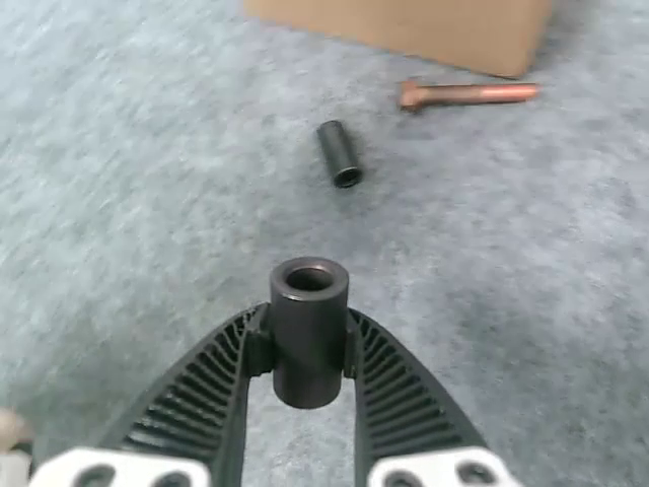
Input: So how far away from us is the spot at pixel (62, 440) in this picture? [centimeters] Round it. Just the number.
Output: 22
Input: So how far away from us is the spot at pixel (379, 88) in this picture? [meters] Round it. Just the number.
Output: 0.27
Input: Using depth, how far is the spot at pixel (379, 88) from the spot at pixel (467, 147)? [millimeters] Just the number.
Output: 64
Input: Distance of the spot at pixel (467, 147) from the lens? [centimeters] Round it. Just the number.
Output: 25
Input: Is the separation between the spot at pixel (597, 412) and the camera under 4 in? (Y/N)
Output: N
